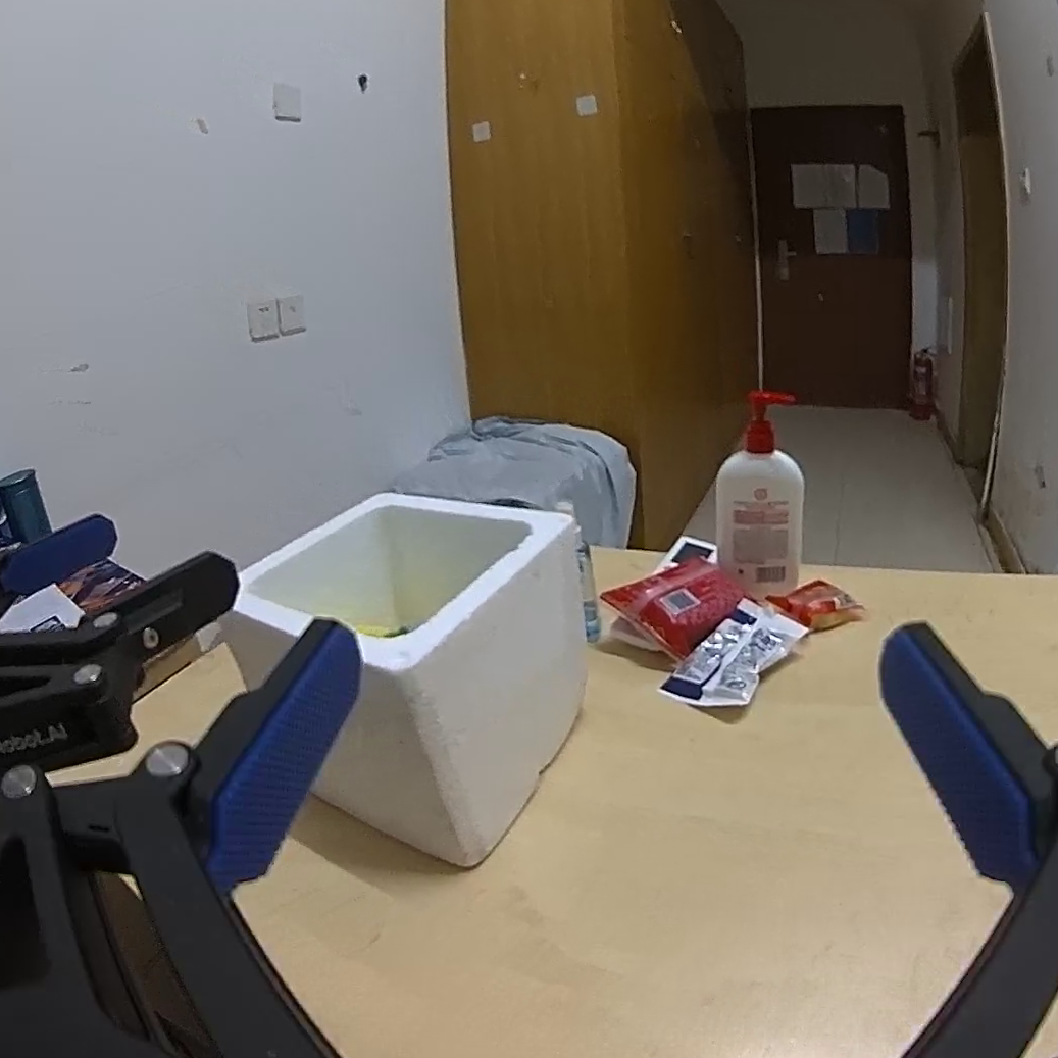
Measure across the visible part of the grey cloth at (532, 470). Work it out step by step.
True span ~ 63.4 cm
Opposite edges: (437, 444), (634, 498)
Span in the image = sqrt((634 - 437)**2 + (498 - 444)**2) = 204 px
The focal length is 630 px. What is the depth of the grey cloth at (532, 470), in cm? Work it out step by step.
Depth = focal length * true span / span in the image = 630 * 63.4 / 204 = 195.8 cm
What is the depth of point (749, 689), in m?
0.438
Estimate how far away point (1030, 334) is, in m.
1.733
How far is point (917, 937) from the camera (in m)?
0.224
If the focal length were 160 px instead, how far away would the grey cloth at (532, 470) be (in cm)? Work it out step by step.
Depth = focal length * true span / span in the image = 160 * 63.4 / 204 = 49.7 cm
